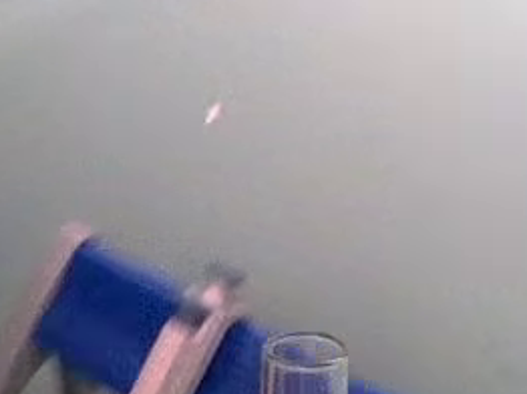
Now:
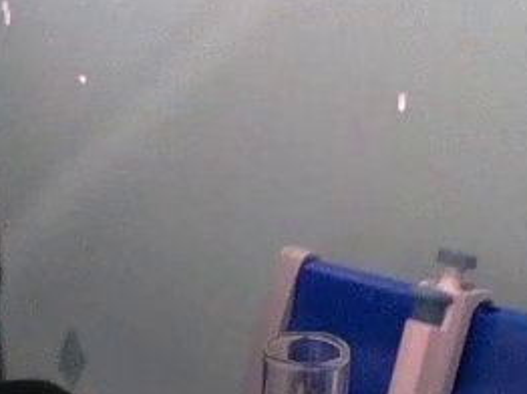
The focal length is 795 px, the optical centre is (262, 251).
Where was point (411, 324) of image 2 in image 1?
[172, 323]
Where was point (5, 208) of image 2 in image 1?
out of view
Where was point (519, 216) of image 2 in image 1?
[291, 245]
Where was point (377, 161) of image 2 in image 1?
[174, 162]
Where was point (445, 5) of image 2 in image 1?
[270, 34]
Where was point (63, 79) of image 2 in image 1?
out of view
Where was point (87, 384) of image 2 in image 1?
out of view
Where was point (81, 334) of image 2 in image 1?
out of view
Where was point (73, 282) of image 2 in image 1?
out of view
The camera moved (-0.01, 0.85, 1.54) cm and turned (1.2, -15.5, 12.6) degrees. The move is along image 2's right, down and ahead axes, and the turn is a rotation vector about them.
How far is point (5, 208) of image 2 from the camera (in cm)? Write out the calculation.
Match in image 1: out of view, so can't triangulate
Depth ~ 103.0 cm
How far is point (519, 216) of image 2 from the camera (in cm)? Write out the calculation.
Match in image 1: (291, 245)
Lens distortion: small
With the camera's turn undone = (291, 245) rotated by (-1.2, 15.5, -12.6) degrees = (512, 231)
Shift in y = 231 - 216 = 15 px
Pixels from centre = 231 - 251 = -20 px
Depth = (focal length * move down - pixels from centre * move ahead) / shift = (795 * 0.85 - (-20) * 1.54) / 15 = (675.75 - (-30.8)) / 15 = 706.55 / 15 = 47.1 cm
